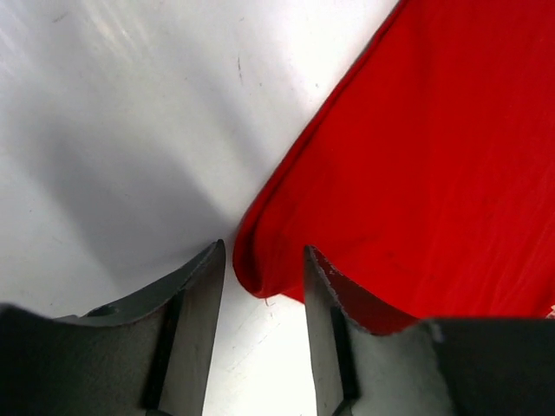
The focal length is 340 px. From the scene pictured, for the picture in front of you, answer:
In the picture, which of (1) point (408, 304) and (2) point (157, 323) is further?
(1) point (408, 304)

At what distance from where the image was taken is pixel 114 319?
66 millimetres

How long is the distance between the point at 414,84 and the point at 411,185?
0.06 m

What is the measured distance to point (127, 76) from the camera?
106 millimetres

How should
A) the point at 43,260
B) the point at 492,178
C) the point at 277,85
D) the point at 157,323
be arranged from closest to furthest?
the point at 157,323 < the point at 43,260 < the point at 277,85 < the point at 492,178

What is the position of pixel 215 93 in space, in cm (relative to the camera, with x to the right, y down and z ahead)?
(-2.2, -4.3, 12.3)

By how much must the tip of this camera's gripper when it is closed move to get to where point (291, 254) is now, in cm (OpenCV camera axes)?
(1.4, 0.5, 2.7)

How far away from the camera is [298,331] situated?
8.32 inches

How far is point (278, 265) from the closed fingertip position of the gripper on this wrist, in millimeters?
27

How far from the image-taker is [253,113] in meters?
0.14

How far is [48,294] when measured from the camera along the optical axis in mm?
120

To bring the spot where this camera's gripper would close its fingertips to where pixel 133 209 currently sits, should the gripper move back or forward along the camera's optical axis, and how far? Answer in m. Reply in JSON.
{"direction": "back", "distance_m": 0.025}

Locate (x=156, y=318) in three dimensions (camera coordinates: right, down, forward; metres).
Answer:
(-0.025, 0.022, 0.070)

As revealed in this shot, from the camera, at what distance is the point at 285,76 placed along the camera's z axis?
136 millimetres

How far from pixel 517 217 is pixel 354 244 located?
231mm

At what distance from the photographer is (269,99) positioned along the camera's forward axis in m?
0.14

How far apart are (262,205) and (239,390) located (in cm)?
12.2

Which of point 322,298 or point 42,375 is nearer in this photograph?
point 42,375

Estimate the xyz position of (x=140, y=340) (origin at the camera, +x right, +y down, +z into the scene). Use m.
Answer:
(-0.025, 0.023, 0.061)

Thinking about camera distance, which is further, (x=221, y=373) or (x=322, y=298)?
(x=221, y=373)

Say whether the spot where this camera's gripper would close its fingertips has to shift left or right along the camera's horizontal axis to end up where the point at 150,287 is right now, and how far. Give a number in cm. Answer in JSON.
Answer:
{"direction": "left", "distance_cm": 2.9}

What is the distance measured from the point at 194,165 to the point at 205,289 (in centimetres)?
4.8

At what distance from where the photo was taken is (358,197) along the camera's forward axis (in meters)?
0.19

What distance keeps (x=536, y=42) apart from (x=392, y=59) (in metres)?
0.14

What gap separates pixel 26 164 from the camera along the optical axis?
10.1 cm

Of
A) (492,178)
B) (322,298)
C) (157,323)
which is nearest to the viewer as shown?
(157,323)

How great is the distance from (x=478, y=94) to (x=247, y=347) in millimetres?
209
